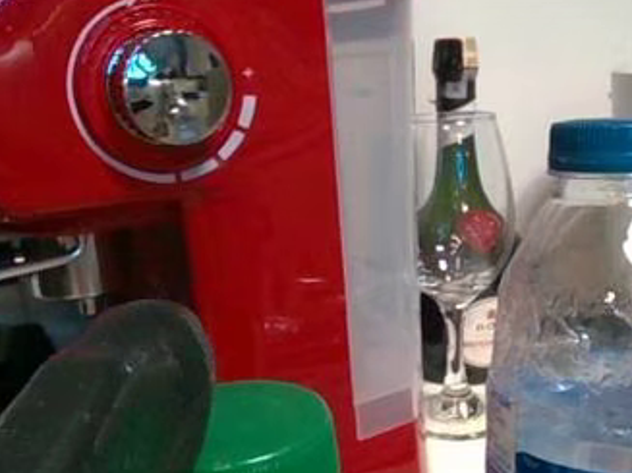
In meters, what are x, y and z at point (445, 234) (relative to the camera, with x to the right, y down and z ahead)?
(0.087, -0.001, 0.525)

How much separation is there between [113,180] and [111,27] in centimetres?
5.7

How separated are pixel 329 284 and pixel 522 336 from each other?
0.17 m

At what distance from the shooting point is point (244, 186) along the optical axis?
0.33m

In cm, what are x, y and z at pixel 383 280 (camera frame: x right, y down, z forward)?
(3.3, 2.1, 37.4)

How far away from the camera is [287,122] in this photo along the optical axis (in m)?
0.33

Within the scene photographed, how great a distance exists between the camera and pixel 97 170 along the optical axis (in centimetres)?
30.4

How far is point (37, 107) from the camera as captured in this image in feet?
0.96

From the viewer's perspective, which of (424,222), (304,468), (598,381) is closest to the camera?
(304,468)

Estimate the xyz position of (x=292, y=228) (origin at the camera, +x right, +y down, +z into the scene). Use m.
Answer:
(-0.010, -0.003, 0.346)

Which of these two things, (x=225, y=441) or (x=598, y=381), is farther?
(x=598, y=381)

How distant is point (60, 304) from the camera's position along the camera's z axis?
37.9 cm

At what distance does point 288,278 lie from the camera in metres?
0.35

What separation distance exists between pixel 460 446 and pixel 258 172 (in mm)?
237

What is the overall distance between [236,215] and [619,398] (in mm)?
195

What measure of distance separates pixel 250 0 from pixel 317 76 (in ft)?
0.14

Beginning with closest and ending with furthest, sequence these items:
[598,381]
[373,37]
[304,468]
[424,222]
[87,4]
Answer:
[304,468]
[598,381]
[87,4]
[373,37]
[424,222]

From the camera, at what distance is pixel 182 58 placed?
0.31 metres

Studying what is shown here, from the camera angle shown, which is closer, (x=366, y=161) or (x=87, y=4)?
(x=87, y=4)

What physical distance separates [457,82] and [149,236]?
0.27m

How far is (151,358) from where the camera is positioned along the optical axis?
0.258 feet

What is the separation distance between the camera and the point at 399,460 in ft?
1.29
